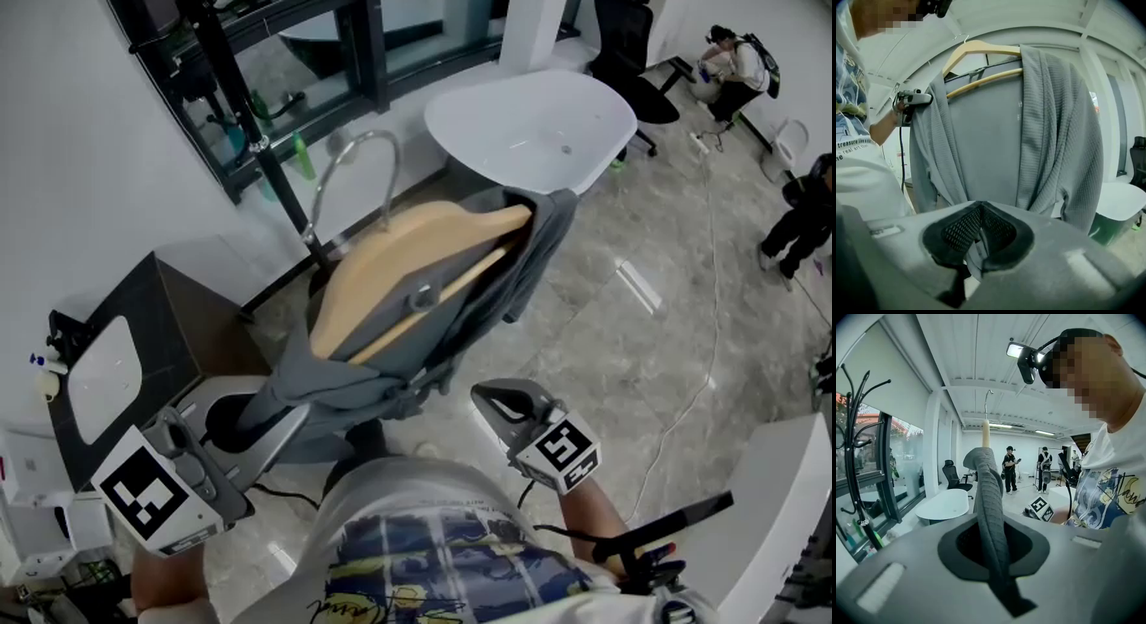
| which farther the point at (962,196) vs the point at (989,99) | point at (962,196) |
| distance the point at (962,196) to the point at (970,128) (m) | 0.152 |
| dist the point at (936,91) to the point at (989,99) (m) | 0.136 |
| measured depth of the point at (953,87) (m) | 0.170 |
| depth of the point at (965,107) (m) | 0.171 |
